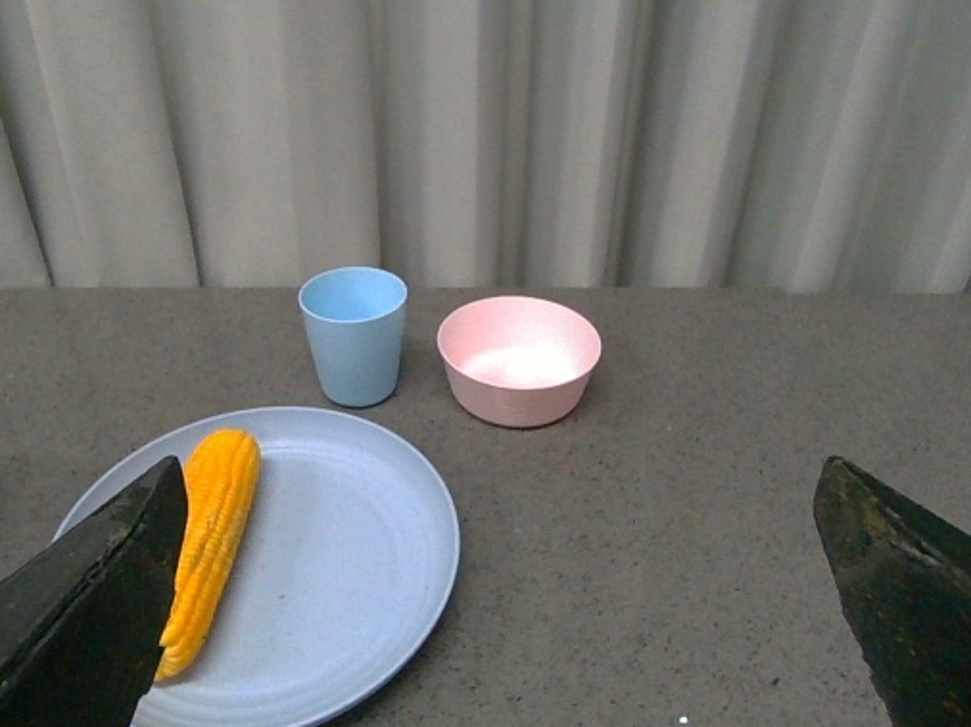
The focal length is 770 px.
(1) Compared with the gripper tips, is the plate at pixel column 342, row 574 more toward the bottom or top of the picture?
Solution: bottom
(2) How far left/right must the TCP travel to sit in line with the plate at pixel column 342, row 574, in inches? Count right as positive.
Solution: -2.1
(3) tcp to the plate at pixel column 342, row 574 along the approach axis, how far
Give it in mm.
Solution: 217
